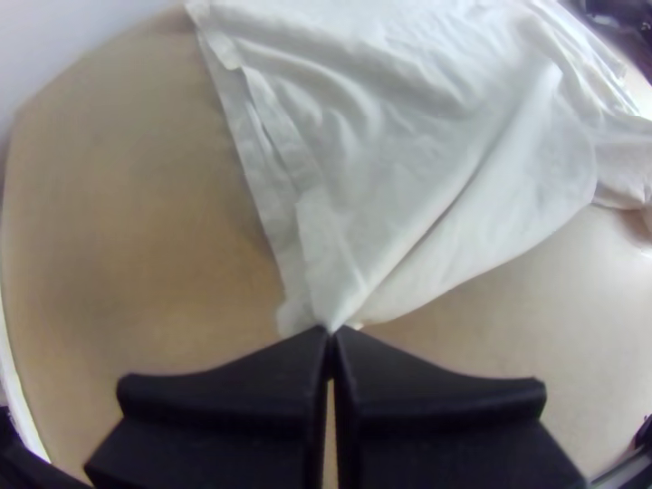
Question: camera-to-point at (x=135, y=44) minus camera-to-point at (x=522, y=232)? A rough figure will do. Use a full sentence.
Answer: Along the optical axis, the point at (x=135, y=44) lies beyond the point at (x=522, y=232) by 6 cm.

Question: As seen in the photo, which lies farther from the camera: the point at (x=202, y=334) or the point at (x=437, y=83)? Use a full sentence.
Answer: Looking at the point at (x=202, y=334) and the point at (x=437, y=83), the one further back is the point at (x=437, y=83).

Question: Tell me the distance from the viewpoint to the point at (x=269, y=139). A rough figure will do. Use a full sentence.
Answer: The camera sees the point at (x=269, y=139) at a depth of 23 cm.

Question: The point at (x=119, y=223) is how far from the camera? A rough figure will do. Use a full sentence.
Answer: In this image, the depth of the point at (x=119, y=223) is roughly 22 cm.

Question: Determine the distance from the point at (x=437, y=83) to the point at (x=119, y=223). A rough figure will do. Use a full sentence.
Answer: The Euclidean distance from the point at (x=437, y=83) to the point at (x=119, y=223) measures 29 cm.

Question: For the log: distance between the point at (x=135, y=44) and the point at (x=522, y=232)? A rough figure will do. Use a full sentence.
Answer: The vector from the point at (x=135, y=44) to the point at (x=522, y=232) has a length of 45 cm.

Question: What distance separates the point at (x=269, y=139) from the point at (x=202, y=334)? A rough figure will do. Use a full sentence.
Answer: Going straight from the point at (x=269, y=139) to the point at (x=202, y=334) covers 15 cm.

